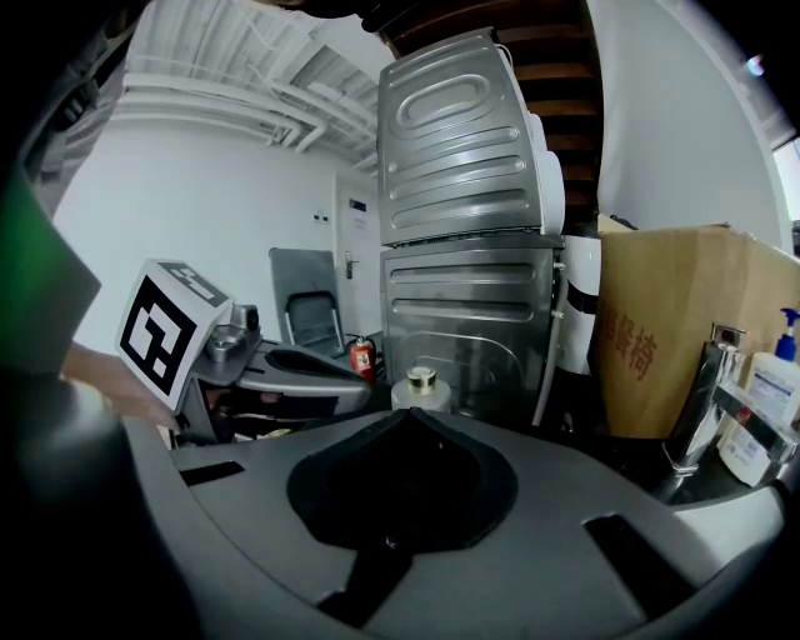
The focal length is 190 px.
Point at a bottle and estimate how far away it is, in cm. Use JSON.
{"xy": [420, 390], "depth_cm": 18.7}
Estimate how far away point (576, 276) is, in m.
0.761
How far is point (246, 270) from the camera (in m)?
1.242
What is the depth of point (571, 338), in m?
0.799
